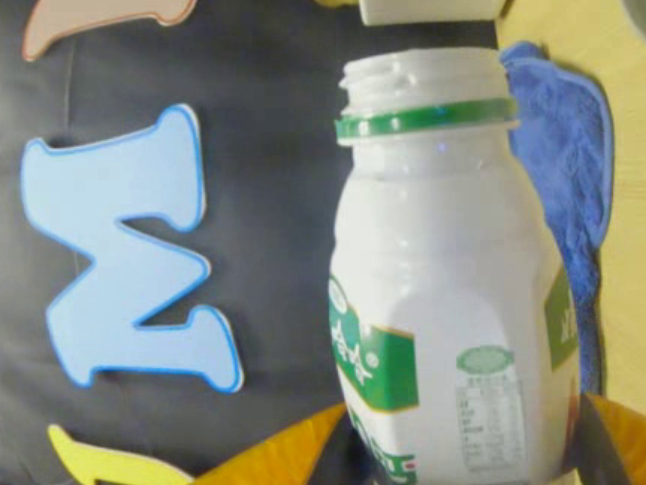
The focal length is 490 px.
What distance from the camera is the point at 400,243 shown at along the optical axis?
88 millimetres

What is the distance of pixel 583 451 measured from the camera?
0.325 feet

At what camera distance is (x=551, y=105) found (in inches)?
12.19

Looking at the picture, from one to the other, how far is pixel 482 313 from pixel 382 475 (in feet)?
0.203

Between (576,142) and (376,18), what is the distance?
0.921 feet

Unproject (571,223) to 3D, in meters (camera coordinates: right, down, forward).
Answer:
(0.180, -0.013, 0.314)

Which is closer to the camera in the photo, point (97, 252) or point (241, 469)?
point (241, 469)

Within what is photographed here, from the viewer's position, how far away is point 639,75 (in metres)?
0.216

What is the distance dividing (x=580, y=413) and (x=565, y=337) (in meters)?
0.038

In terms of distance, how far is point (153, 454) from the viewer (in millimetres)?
616

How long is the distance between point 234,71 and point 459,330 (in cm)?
50.2

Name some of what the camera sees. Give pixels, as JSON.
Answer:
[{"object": "water bottle", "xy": [449, 310]}]

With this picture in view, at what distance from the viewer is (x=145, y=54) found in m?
0.525

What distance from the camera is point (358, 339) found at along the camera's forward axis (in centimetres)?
9.7

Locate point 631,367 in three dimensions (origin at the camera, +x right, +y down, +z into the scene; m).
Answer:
(0.214, 0.110, 0.282)

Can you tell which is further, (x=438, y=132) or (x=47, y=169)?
(x=47, y=169)

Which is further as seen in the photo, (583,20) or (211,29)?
(211,29)

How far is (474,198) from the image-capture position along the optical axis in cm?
8.5
